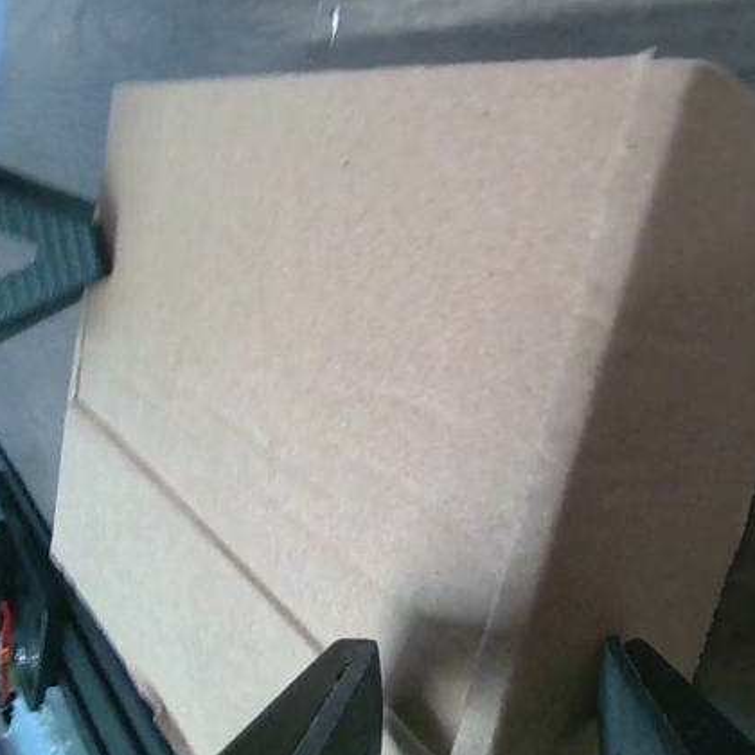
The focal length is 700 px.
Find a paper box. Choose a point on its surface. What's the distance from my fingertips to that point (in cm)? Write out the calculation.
Where the fingertips would meet: at (489, 679), depth ≈ 9.5 cm
Paper box: at (439, 349), depth ≈ 9.0 cm
Forward = object depth - fingertip depth = 9.0 - 9.5 = -0.5 cm
Right of the fingertips ≈ -0.7 cm
Down from the fingertips ≈ -4.4 cm
Total distance = √(forward² + right² + down²) = √((-0.5)² + (-0.7)² + (-4.4)²) = 4.5 cm
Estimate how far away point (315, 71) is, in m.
0.21
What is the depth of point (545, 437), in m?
0.08
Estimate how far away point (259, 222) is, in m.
0.13
